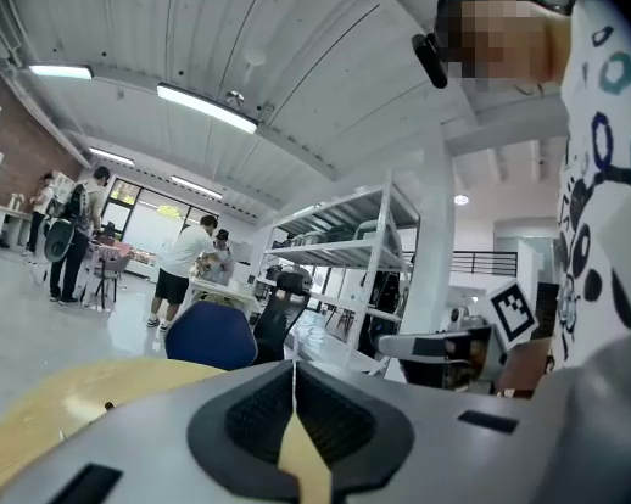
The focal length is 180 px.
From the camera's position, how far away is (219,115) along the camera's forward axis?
1.607m

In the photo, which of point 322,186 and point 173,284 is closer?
point 173,284

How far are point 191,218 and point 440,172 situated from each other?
5381 millimetres

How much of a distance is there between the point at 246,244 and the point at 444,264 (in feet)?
16.380

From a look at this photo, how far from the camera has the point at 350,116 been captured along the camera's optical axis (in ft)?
5.989

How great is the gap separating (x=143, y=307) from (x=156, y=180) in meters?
3.727

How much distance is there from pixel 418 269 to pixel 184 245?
2436 mm

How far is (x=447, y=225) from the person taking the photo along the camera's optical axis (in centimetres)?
130.2

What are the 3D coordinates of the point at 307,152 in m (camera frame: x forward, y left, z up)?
(2.503, 0.088, 1.429)

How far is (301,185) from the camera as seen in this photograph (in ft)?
11.513

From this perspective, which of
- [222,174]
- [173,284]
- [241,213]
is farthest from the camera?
[241,213]

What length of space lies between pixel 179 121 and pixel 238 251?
359.1cm

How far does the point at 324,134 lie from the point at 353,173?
67.4 centimetres

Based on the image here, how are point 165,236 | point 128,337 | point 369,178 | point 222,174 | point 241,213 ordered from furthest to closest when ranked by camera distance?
point 241,213 → point 165,236 → point 222,174 → point 369,178 → point 128,337

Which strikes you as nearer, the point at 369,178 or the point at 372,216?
the point at 372,216

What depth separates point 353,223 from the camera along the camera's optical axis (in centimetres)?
200.8

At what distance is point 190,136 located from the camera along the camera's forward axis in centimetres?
245.6

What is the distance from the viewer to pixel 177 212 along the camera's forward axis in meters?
4.172

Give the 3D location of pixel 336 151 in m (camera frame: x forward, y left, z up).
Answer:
(2.421, -0.315, 1.391)

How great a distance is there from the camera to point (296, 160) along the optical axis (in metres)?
2.492

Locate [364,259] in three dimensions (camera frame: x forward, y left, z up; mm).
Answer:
(1654, -447, -68)

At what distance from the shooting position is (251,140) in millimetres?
2487

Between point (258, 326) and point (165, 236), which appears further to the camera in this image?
point (165, 236)
